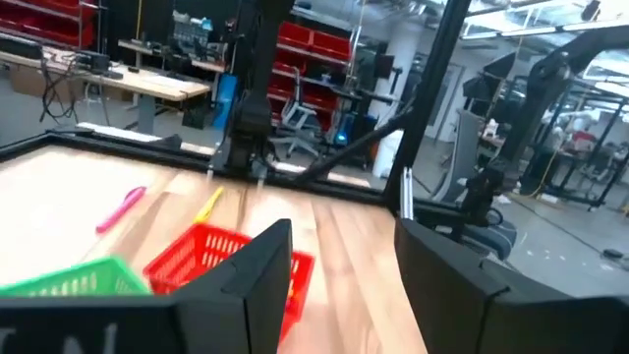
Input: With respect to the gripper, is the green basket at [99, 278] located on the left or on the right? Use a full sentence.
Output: Measured against the claw, the green basket lies left.
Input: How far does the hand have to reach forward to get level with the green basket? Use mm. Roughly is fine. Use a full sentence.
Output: The forward distance from the fingertips along the approach axis to the green basket is 142 mm.
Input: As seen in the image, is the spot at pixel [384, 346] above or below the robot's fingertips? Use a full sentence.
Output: The spot at pixel [384, 346] appears below the robot's fingertips in the image.
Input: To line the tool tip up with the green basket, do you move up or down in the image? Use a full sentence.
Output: Seen from the hand camera, aiming at the green basket calls for a shift down.
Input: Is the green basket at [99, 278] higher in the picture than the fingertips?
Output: No.
